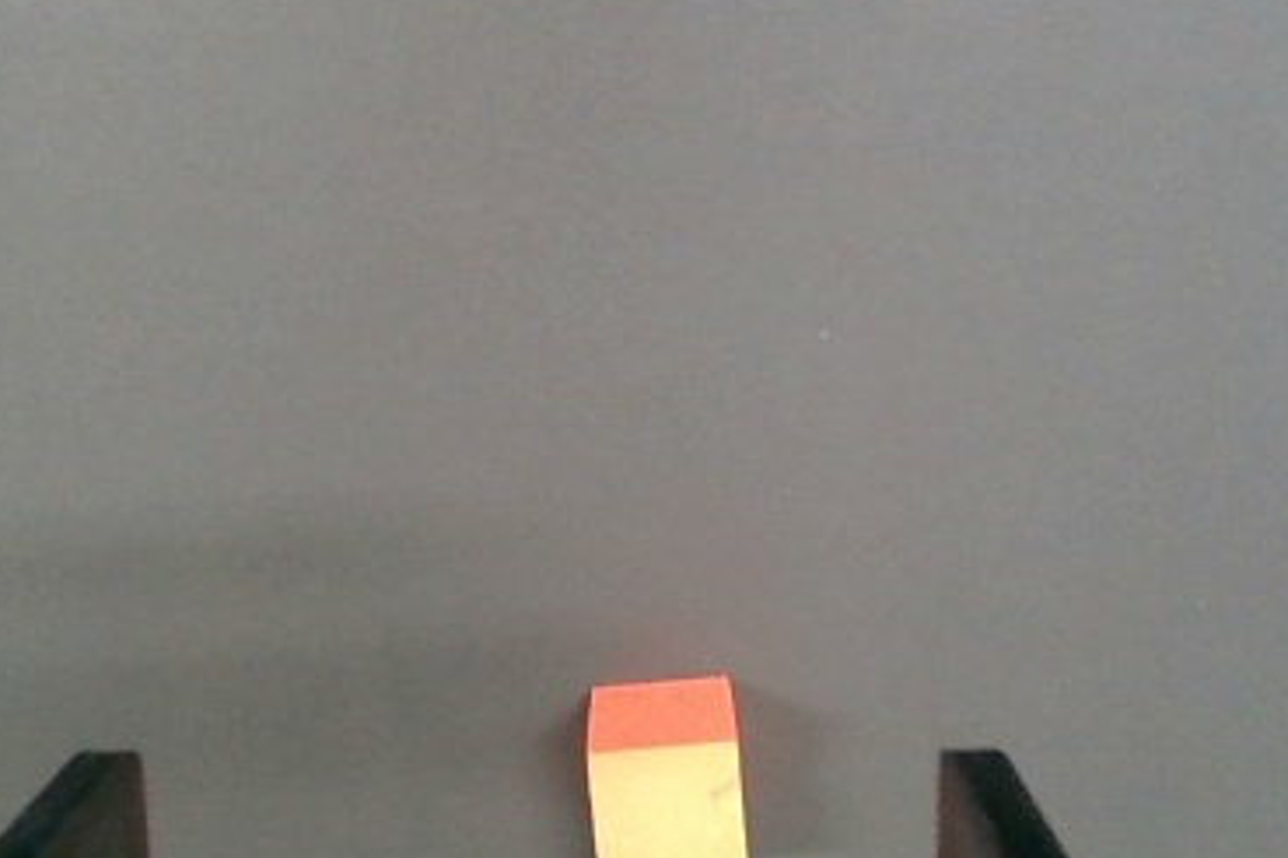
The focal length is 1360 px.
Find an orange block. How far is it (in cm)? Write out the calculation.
Position in the image: (659, 737)
Opposite edges: (589, 794), (739, 780)
Apparent span = √((739 − 589)² + (794 − 780)²) = 151 px
Actual span ≈ 6.1 cm
Depth = focal length × actual span / apparent span = 1360 × 6.1 / 151 = 54.9 cm
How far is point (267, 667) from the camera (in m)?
0.596
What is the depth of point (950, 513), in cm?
57.7
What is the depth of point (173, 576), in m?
0.590
